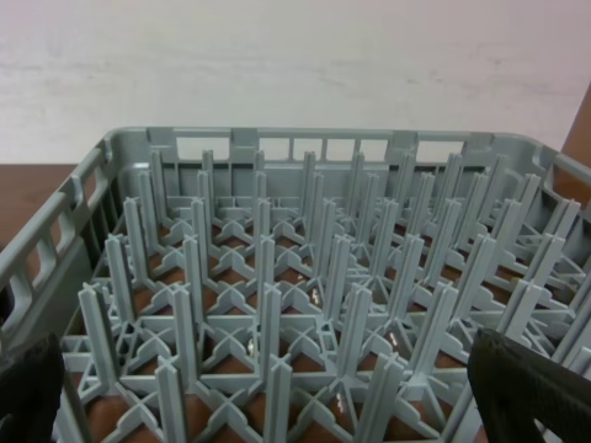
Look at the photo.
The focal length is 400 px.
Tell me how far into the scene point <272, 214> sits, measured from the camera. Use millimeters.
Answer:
453 mm
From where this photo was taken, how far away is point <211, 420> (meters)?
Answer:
0.237 m
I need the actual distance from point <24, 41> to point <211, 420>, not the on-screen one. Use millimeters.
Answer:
534 mm
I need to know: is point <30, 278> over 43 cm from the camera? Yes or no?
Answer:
no
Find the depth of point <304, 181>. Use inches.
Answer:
17.8 in
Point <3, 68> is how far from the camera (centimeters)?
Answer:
50.4 cm
